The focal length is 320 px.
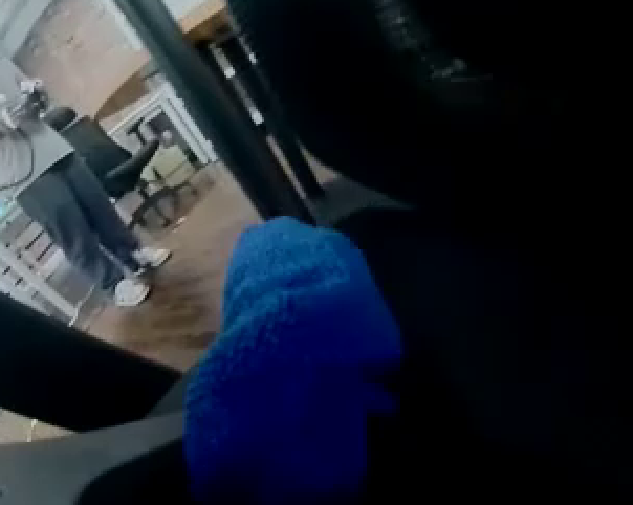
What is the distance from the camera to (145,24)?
10.52 inches

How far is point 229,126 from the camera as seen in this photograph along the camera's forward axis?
354 millimetres

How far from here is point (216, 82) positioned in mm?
335

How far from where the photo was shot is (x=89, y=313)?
147.4 cm

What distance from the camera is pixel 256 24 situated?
0.366 feet

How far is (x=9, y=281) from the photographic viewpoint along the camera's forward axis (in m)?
1.522

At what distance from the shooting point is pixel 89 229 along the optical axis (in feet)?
3.977

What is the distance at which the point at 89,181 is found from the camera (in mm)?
1196

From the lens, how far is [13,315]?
4.42 inches

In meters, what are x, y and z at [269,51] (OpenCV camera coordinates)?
(-0.019, -0.087, 0.122)
